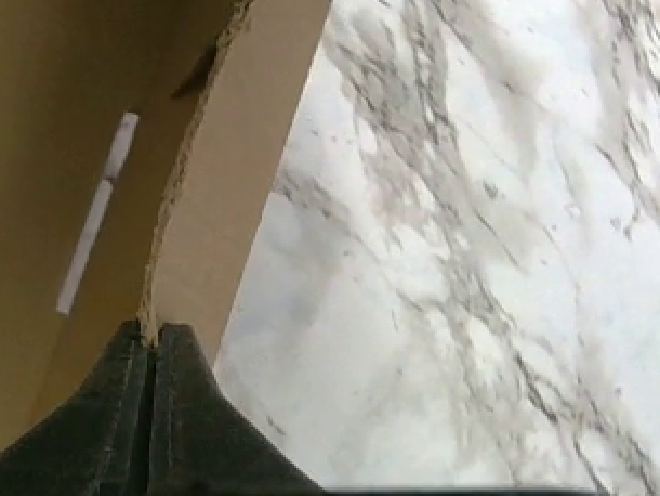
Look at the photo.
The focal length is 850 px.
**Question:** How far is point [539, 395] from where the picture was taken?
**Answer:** About 332 millimeters.

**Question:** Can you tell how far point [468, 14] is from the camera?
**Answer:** About 334 millimeters.

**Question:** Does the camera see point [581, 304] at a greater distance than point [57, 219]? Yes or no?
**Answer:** Yes.

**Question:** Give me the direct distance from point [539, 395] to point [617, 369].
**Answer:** About 40 millimeters.

